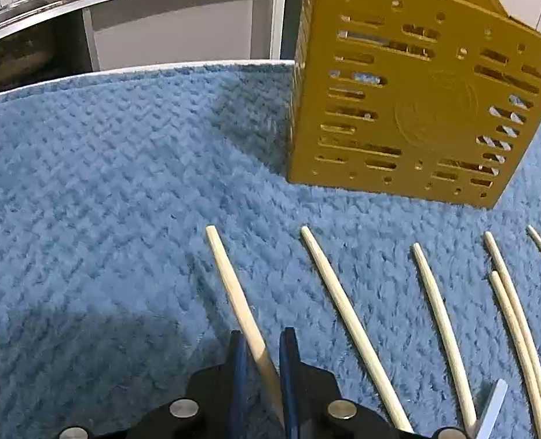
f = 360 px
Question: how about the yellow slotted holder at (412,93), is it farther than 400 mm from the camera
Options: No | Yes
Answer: No

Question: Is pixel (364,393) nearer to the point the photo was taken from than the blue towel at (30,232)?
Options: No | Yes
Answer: Yes

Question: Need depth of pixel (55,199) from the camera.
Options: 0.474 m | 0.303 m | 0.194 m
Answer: 0.194 m

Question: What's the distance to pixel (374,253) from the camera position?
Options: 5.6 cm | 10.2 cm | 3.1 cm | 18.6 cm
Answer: 18.6 cm

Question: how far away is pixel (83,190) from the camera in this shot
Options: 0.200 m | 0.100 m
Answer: 0.200 m

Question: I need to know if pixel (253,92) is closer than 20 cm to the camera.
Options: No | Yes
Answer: No

